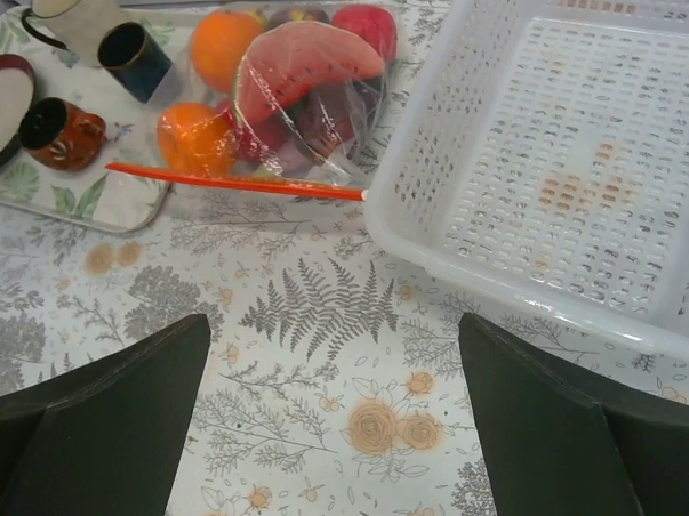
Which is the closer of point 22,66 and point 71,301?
point 71,301

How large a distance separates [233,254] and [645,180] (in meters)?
0.389

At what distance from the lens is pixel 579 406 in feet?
0.247

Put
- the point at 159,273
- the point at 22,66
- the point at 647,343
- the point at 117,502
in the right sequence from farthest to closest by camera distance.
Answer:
the point at 22,66 → the point at 159,273 → the point at 647,343 → the point at 117,502

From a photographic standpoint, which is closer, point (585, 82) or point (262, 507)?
point (262, 507)

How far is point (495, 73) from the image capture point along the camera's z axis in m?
0.444

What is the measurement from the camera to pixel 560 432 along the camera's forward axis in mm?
81

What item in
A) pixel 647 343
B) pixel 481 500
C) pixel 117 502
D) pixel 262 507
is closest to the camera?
pixel 117 502

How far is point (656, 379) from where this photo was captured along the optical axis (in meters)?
0.340

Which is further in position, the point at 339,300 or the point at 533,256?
the point at 339,300

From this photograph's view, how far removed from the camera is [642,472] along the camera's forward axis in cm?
6.0

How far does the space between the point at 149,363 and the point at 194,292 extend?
0.383 meters

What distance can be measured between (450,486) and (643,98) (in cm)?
38.1

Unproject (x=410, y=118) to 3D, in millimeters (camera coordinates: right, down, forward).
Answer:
(50, -106, 343)

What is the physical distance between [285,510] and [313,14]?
464 mm

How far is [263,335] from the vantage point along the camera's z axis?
43.3 centimetres

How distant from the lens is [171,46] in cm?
59.0

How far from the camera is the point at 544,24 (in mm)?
461

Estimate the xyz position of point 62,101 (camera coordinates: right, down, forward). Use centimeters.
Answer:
(-32.9, -18.3, 51.4)

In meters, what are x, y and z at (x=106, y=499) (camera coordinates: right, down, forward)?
(-0.045, 0.046, 0.083)

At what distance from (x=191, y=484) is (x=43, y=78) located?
0.597m

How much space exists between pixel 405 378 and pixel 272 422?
12.7cm

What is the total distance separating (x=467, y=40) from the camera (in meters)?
0.384
